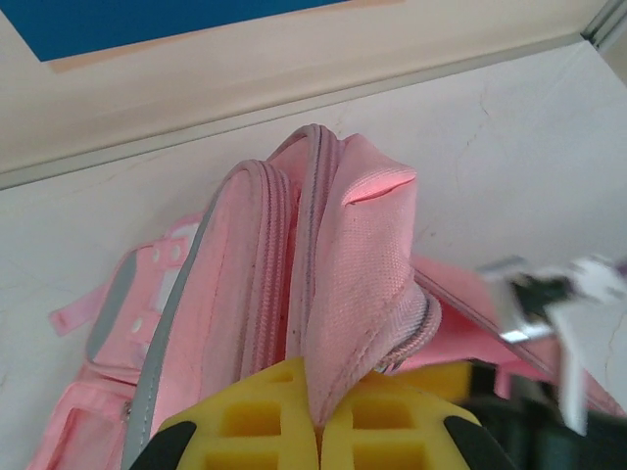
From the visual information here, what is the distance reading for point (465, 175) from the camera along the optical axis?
51.3 cm

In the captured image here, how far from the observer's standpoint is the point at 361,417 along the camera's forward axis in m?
0.07

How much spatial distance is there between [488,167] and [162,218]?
430 mm

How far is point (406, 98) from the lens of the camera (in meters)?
0.56

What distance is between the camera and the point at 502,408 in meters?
0.17

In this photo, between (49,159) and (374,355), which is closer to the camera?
(374,355)

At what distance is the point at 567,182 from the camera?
52.0cm

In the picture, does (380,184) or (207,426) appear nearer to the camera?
(207,426)

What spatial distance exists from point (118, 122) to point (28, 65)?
0.12 metres

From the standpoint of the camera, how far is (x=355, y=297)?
0.08 meters

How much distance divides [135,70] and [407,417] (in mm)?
481

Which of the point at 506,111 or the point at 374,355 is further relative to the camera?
the point at 506,111

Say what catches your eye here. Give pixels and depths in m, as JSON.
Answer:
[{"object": "bag", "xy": [333, 284], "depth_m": 0.080}]

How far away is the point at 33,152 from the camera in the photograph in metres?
0.48

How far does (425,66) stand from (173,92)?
0.37 meters

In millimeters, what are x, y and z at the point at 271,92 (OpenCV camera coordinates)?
(-59, -198, 537)

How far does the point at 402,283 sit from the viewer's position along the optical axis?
7.9cm

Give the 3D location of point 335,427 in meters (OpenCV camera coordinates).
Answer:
(0.003, 0.031, 0.062)
